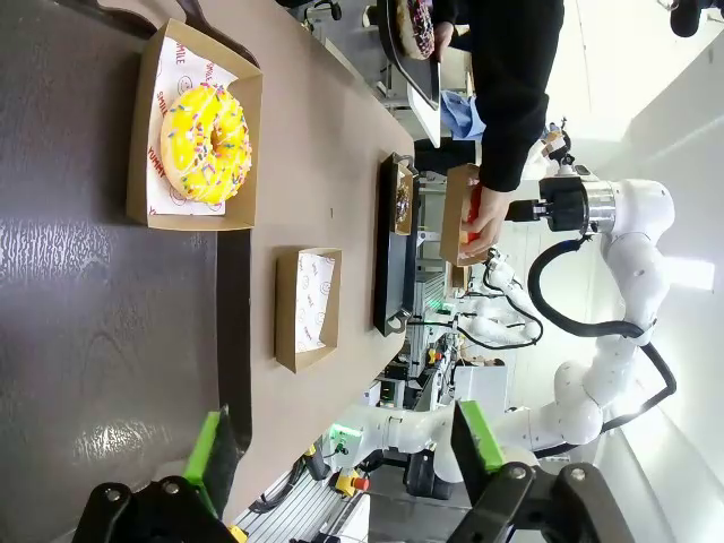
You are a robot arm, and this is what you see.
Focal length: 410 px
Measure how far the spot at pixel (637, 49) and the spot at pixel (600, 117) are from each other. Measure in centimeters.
101.5

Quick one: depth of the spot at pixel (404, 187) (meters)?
0.867

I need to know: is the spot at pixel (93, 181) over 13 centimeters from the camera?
Yes

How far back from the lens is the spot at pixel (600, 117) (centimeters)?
384.9

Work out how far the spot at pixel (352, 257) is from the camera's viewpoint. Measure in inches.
28.6

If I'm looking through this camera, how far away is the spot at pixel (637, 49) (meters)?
2.946

